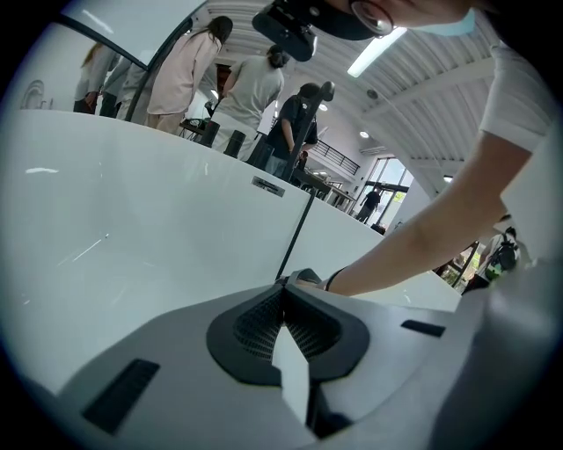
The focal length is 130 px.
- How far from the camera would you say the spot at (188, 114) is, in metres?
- I'd say 2.848 m.
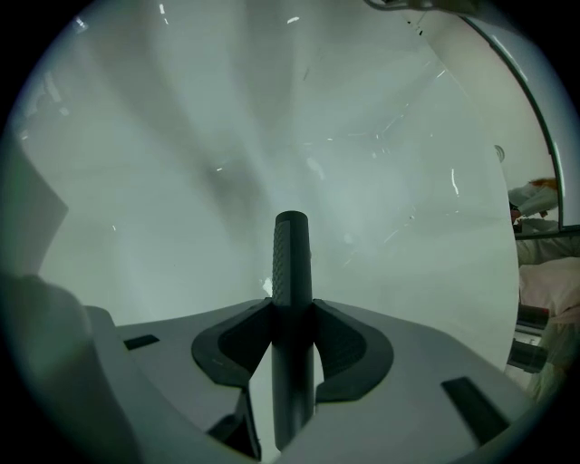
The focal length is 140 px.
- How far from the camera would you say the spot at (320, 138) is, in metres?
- I'd say 0.400 m.
